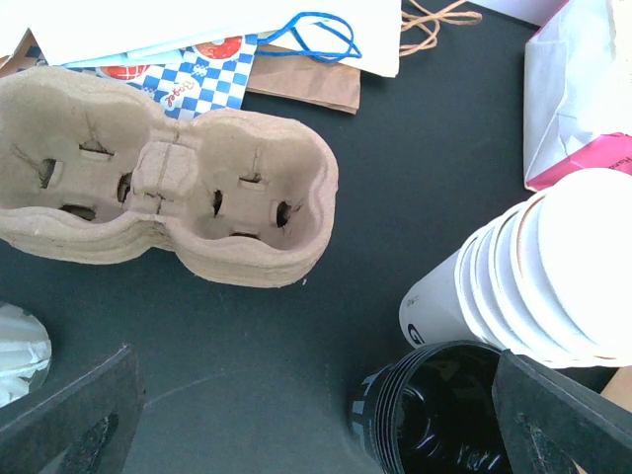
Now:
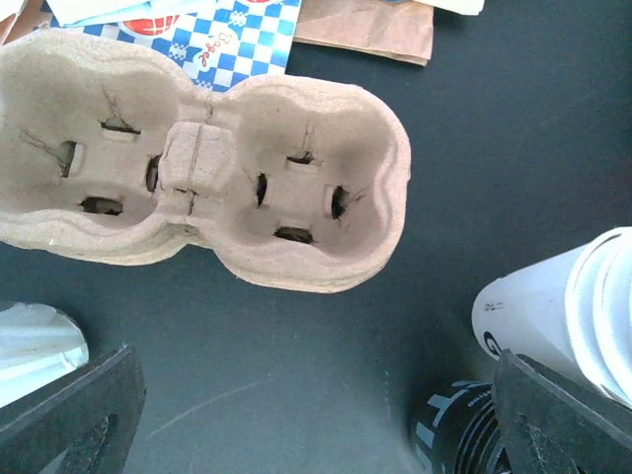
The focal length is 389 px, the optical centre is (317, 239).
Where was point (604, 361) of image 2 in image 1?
[480, 314]
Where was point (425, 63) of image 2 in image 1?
[354, 112]
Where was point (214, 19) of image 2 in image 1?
[179, 70]
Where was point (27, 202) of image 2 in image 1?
[11, 204]
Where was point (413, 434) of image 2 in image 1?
[350, 415]
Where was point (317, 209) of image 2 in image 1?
[264, 219]
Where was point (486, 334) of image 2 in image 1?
[409, 326]
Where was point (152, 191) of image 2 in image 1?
[122, 201]
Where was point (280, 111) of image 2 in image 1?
[234, 137]
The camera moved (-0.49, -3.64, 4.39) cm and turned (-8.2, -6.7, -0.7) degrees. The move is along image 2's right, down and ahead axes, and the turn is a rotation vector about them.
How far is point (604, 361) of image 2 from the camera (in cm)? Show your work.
Match in image 1: (480, 314)
Lens distortion: small
Corrected for the turn = (480, 314) rotated by (8.2, 6.7, 0.7) degrees = (532, 262)
Parallax in y = 262 - 361 = -99 px
Pixels from centre = 262 - 239 = 23 px
Depth = (focal length * move down - pixels from centre * move ahead) / parallax = (389 * (-3.64) - 23 * 4.39) / (-99) = (-1415.96 - 100.97) / (-99) = -1516.93 / (-99) = 15.3 cm
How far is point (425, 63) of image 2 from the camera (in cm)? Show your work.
Match in image 1: (354, 112)
Lens distortion: small
Corrected for the turn = (354, 112) rotated by (8.2, 6.7, 0.7) degrees = (406, 44)
Parallax in x = 406 - 425 = -19 px
Pixels from centre = 406 - 317 = 89 px
Depth = (focal length * move right - pixels from centre * move ahead) / parallax = (389 * (-0.49) - 89 * 4.39) / (-19) = (-190.61 - 390.71) / (-19) = -581.32 / (-19) = 30.6 cm
